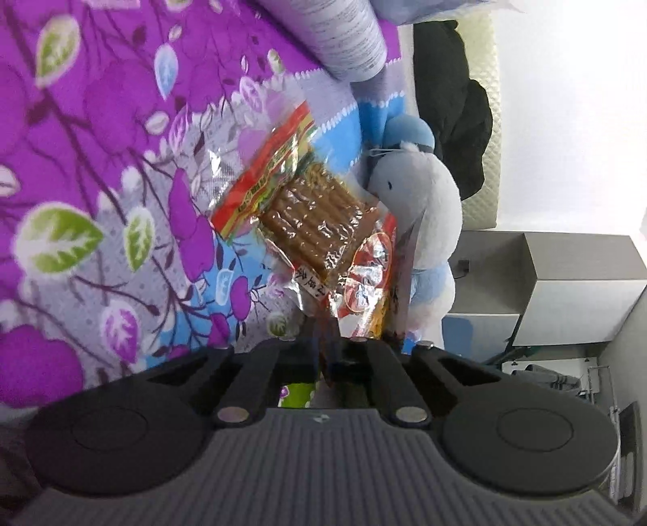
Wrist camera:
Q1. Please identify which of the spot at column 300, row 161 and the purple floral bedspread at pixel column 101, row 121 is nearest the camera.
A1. the purple floral bedspread at pixel column 101, row 121

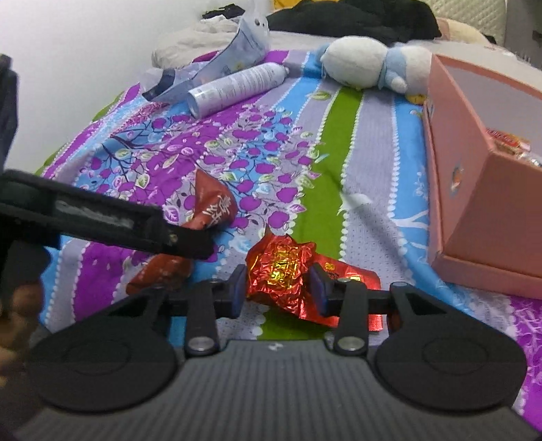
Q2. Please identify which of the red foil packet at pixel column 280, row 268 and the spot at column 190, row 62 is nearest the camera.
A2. the red foil packet at pixel column 280, row 268

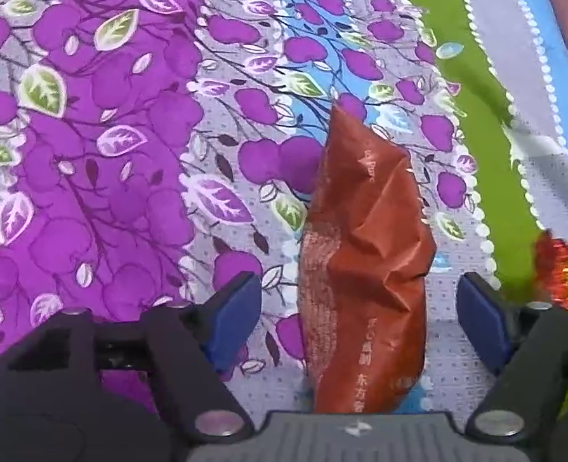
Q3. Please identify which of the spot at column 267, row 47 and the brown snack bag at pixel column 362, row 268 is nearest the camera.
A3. the brown snack bag at pixel column 362, row 268

